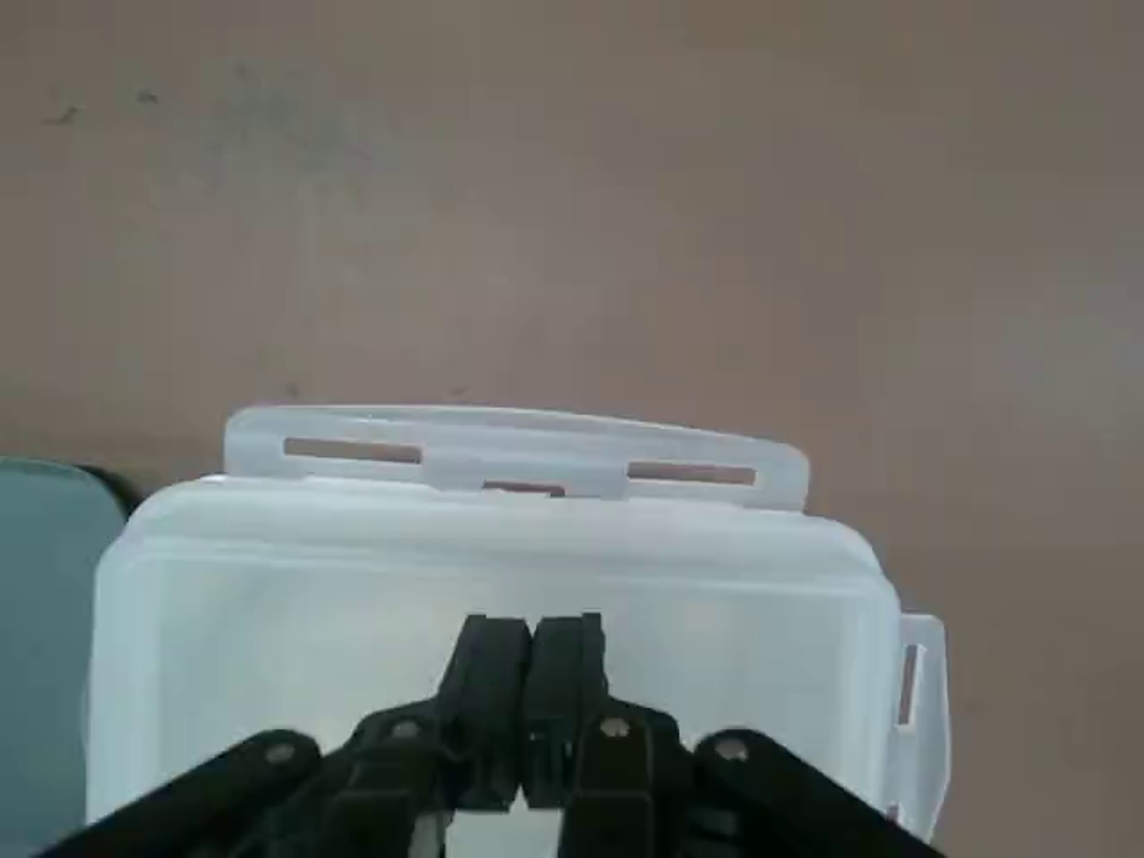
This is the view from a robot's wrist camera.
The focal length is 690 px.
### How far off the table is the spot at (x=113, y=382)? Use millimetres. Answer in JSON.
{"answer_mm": 0}

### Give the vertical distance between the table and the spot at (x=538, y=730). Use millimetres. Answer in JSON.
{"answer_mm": 206}

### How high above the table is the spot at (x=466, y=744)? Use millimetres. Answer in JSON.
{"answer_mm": 206}

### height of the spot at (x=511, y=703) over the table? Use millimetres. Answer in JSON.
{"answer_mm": 202}

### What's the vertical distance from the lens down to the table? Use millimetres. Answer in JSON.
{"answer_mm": 313}

